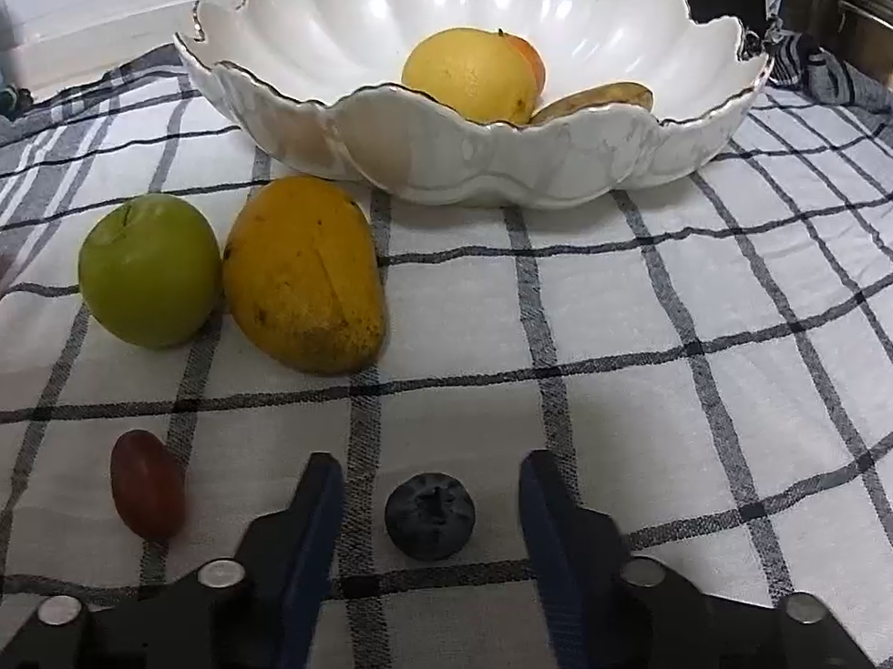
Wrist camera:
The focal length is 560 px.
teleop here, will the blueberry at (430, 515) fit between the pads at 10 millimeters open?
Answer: No
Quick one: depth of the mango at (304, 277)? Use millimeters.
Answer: Depth: 155 millimeters.
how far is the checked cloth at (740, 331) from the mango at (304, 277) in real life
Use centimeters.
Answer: Roughly 15.0 centimeters.
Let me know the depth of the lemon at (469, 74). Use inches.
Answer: 8.1 inches or so.
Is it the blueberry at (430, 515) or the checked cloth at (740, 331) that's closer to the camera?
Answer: The blueberry is nearer.
